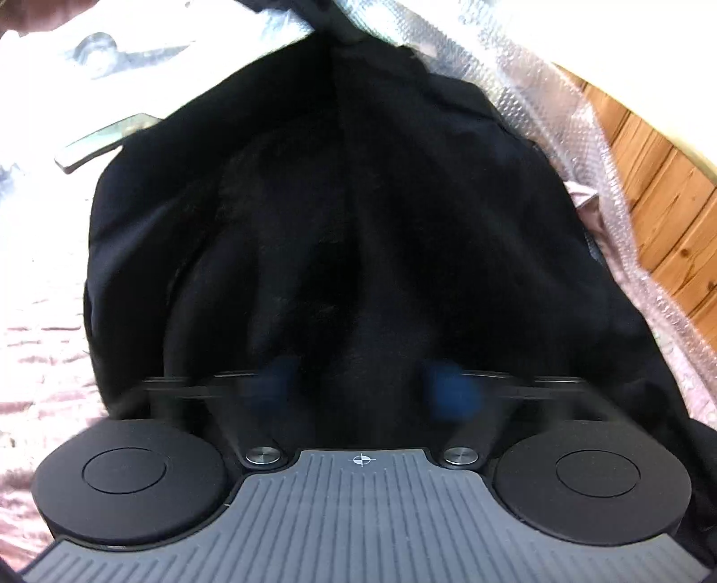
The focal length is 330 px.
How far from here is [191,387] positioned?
80mm

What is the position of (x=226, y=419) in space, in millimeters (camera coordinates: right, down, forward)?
(-32, 32, 69)

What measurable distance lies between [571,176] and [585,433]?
0.450 metres

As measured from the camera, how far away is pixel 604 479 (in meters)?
0.043

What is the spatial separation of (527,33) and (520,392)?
1.831 feet

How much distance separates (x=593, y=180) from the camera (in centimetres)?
36.6

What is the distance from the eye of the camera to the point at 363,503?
0.152 ft

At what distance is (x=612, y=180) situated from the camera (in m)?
0.337

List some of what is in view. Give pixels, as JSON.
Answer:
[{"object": "dark garment", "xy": [358, 215]}]

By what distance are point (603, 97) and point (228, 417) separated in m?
0.566

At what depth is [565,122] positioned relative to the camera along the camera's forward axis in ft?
1.265

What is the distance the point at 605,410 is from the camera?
0.068 meters

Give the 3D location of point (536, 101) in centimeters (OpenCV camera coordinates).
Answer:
(26.4, -27.8, 41.2)

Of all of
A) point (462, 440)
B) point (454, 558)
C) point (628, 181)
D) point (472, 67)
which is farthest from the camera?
point (472, 67)

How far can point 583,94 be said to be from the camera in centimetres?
35.8

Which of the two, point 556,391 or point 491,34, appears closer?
point 556,391

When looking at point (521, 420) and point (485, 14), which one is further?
point (485, 14)

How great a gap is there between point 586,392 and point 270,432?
85 mm
